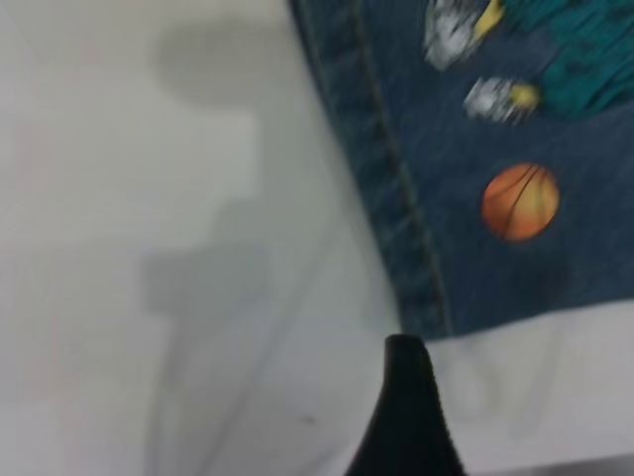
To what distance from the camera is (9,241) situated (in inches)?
8.45

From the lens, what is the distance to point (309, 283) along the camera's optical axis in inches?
9.27

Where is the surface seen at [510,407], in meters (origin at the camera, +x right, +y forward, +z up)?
(0.080, 0.262, -0.069)

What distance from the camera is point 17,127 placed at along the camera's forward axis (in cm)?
20.6

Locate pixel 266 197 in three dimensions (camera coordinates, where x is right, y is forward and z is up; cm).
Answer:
(-2.1, 22.5, 1.8)

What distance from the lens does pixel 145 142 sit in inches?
8.44

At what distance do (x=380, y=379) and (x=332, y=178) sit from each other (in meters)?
0.087

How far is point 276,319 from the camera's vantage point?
238mm

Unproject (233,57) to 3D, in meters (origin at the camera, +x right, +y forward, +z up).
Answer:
(-0.031, 0.211, 0.065)

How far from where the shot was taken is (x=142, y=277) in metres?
0.226

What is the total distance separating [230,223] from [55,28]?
8.6cm

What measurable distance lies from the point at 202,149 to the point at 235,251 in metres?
0.040

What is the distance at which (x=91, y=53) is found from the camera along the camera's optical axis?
0.204 metres

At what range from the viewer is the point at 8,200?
0.693 ft

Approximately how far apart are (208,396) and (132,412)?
0.097 feet

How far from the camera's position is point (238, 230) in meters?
0.227

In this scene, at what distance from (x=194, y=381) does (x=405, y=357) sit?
5.76 inches

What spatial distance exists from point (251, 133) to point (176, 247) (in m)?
0.050
